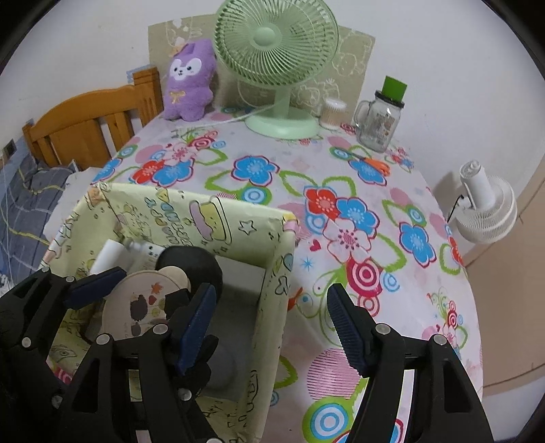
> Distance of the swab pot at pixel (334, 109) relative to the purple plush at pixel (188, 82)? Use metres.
roughly 0.35 m
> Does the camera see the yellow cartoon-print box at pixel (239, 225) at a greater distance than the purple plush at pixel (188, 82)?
No
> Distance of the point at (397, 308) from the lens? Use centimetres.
Approximately 21 cm.
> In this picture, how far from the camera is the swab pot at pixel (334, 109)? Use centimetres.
Estimated at 42 cm.
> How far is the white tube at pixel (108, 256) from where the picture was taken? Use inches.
Estimated at 6 in.
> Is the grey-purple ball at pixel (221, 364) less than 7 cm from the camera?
No
